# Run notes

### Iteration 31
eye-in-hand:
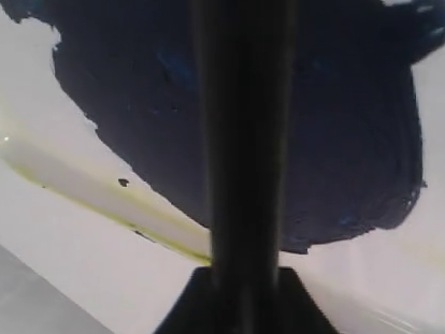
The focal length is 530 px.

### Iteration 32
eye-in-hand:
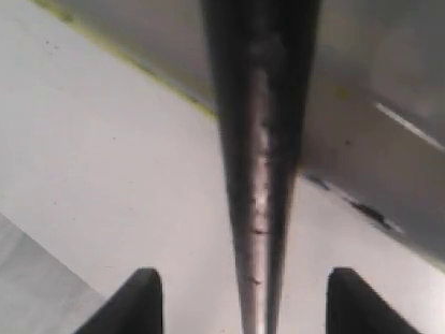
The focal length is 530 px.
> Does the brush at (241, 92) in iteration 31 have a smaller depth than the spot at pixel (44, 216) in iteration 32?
yep
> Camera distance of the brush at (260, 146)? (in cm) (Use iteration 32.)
around 8.5 cm
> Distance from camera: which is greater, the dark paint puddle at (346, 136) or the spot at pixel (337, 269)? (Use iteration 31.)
the spot at pixel (337, 269)
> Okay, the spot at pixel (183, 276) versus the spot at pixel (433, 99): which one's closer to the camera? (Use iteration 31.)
the spot at pixel (433, 99)
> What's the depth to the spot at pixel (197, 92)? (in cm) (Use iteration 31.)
around 16.3 cm
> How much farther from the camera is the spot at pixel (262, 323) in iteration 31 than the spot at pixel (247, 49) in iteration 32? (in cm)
3.2 cm
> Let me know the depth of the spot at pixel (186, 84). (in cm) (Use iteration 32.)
around 9.0 cm
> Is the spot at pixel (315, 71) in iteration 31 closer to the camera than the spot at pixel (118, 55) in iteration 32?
nope
